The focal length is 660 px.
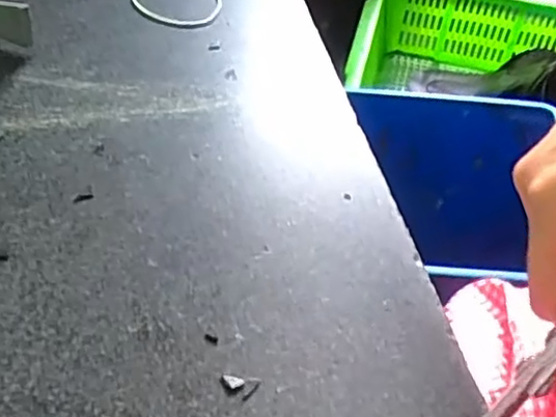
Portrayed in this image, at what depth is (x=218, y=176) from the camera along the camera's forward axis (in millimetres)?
294

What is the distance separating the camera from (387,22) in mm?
1118

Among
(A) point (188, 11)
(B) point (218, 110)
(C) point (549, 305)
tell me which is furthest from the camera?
(A) point (188, 11)

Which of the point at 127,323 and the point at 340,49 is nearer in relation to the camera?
the point at 127,323

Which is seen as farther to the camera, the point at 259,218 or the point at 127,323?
the point at 259,218

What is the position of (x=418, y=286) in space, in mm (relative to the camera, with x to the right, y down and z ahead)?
(56, 31, 266)

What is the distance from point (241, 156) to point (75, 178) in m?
0.075

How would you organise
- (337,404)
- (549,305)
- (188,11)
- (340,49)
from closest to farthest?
(337,404)
(549,305)
(188,11)
(340,49)

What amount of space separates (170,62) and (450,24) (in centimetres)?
86.6

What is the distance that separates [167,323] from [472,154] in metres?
0.685

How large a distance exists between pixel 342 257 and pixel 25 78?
0.183 metres

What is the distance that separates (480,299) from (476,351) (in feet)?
0.137

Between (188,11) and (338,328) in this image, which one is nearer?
(338,328)

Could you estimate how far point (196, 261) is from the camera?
0.265 meters

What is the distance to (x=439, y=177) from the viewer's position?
2.882ft

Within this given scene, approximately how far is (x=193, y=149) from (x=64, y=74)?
0.277 ft

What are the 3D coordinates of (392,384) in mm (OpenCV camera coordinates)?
(41, 63, 238)

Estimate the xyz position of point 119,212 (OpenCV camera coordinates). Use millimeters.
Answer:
(-67, 2, 278)

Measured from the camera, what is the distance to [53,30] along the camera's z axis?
1.146 ft

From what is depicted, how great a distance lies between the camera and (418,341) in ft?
0.816

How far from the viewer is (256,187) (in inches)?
11.53

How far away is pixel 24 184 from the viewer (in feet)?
0.930

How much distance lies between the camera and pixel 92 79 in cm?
32.9
